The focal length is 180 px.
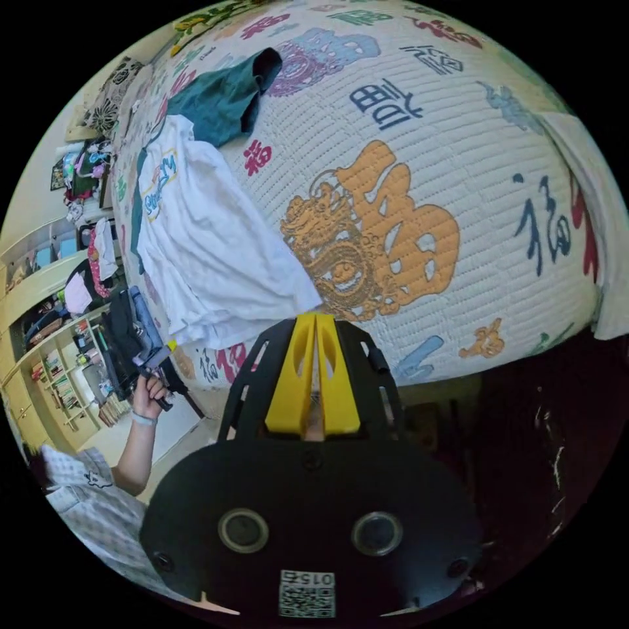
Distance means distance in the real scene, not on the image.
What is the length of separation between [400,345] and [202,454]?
0.606 ft

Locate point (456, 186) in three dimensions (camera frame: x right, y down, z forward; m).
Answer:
(0.118, -0.113, 0.101)

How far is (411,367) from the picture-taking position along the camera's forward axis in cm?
18.6

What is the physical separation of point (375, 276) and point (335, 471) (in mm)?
155

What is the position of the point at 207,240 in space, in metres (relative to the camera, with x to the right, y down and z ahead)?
(-0.155, -0.115, 0.222)

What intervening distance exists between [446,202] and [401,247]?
0.058 metres

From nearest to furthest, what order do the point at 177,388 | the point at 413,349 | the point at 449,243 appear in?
1. the point at 449,243
2. the point at 413,349
3. the point at 177,388

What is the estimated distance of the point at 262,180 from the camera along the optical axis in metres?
0.164

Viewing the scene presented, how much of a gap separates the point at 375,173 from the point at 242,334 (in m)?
0.271

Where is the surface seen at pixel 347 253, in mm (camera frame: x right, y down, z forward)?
(30, -64, 164)

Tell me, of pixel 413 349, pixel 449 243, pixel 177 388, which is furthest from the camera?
pixel 177 388

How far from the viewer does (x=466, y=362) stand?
0.161m

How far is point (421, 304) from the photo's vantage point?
0.506 feet

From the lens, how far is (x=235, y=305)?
0.813ft

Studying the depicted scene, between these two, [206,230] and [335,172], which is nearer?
[335,172]

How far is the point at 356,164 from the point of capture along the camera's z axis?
12.3cm

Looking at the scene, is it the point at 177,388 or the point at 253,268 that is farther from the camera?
the point at 177,388

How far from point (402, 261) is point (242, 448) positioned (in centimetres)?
16.8

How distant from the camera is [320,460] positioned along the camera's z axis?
45 mm

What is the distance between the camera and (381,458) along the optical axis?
44mm

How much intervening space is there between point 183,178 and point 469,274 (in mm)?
405

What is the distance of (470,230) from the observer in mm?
110

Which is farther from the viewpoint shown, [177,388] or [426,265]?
[177,388]
